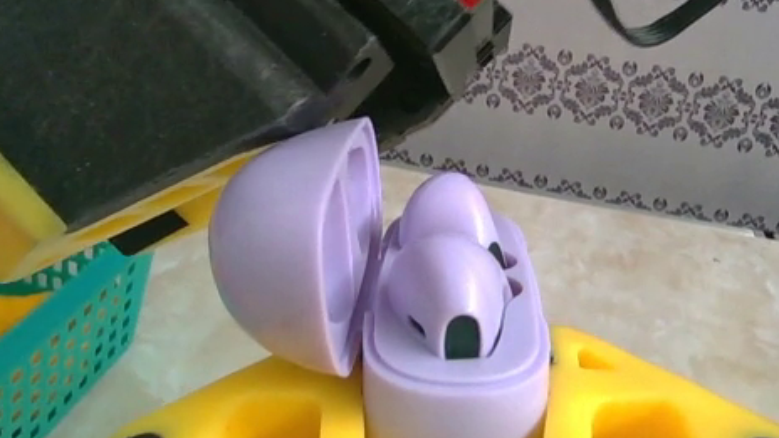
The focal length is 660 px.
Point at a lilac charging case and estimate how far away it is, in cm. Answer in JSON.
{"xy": [432, 297], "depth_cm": 7.1}
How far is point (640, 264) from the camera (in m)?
0.508
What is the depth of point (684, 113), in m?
0.610
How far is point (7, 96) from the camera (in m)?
0.084
